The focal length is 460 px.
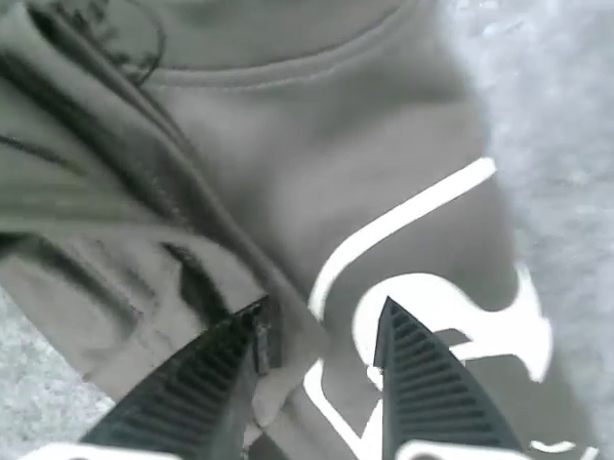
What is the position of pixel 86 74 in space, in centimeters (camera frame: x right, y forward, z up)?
(-5.5, 11.6, 3.9)

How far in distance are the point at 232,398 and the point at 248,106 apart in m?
0.070

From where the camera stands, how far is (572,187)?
5.26 inches

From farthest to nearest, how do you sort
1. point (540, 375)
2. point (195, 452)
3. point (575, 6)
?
point (540, 375) > point (575, 6) > point (195, 452)

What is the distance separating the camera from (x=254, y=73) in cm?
11.6

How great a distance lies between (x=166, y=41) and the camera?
4.54 inches

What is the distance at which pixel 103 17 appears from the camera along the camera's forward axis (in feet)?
0.372

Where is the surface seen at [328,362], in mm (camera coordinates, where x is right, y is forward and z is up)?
(6, 137, -39)

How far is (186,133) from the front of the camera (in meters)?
0.121

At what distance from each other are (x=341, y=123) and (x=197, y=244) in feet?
0.164

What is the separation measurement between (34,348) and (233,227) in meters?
0.079

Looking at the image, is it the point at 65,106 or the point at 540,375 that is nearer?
the point at 65,106

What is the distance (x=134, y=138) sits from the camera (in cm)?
11.9

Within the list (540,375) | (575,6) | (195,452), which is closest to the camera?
(195,452)

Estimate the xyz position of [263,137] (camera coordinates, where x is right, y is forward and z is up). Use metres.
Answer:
(-0.011, 0.120, 0.024)

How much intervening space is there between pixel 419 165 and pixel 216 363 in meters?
0.070

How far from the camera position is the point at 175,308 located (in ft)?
0.435

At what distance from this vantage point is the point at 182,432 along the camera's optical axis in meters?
0.082

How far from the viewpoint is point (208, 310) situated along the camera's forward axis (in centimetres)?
13.5

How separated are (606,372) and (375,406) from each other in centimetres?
8.2

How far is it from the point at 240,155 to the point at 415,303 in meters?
0.063

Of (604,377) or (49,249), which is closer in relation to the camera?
(49,249)

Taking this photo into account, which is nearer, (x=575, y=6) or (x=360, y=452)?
(x=575, y=6)
